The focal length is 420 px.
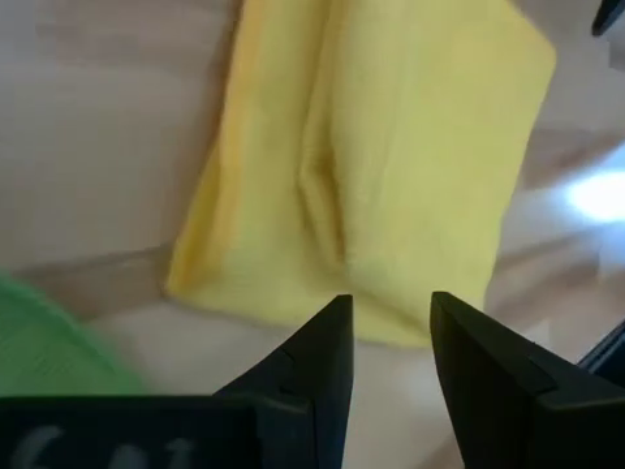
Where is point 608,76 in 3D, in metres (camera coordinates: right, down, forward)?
(0.242, -0.130, 0.322)

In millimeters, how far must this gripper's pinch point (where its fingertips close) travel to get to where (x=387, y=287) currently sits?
36

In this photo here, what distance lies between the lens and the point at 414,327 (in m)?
0.163

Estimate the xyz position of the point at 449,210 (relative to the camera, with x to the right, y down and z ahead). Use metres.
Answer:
(0.054, -0.009, 0.160)

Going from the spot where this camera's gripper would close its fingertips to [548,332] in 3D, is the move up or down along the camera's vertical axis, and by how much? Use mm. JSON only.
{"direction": "down", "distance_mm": 48}

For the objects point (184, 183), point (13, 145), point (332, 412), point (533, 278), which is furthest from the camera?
point (533, 278)

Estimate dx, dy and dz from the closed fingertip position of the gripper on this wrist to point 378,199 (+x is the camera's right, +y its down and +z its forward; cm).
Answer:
(0.1, -3.2, 3.0)

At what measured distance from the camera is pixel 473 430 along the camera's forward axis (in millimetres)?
76

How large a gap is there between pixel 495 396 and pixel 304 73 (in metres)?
0.109

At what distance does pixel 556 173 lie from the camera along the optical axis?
0.879ft

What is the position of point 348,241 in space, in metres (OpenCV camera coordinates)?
(0.012, 0.002, 0.135)

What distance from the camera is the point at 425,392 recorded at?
18.9 cm

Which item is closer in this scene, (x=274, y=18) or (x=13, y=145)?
(x=13, y=145)

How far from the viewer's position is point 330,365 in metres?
0.067

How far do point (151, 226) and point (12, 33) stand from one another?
1.89 inches

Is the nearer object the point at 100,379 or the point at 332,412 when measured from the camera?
the point at 332,412

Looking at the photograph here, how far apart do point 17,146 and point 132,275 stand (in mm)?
37

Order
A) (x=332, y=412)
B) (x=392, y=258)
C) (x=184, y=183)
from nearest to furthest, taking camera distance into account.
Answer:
(x=332, y=412) < (x=184, y=183) < (x=392, y=258)

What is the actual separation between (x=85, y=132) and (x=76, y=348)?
0.160 feet

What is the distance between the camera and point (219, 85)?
0.120 metres

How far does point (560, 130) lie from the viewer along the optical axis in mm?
267

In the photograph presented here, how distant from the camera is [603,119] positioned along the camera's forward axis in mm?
319

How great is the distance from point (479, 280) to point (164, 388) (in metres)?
0.131

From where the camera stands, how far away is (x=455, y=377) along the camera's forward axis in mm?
85

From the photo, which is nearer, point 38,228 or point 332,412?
point 332,412

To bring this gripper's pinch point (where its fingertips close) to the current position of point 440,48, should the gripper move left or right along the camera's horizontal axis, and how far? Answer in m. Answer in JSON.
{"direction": "right", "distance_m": 0.027}

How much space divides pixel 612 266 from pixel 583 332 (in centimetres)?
8.2
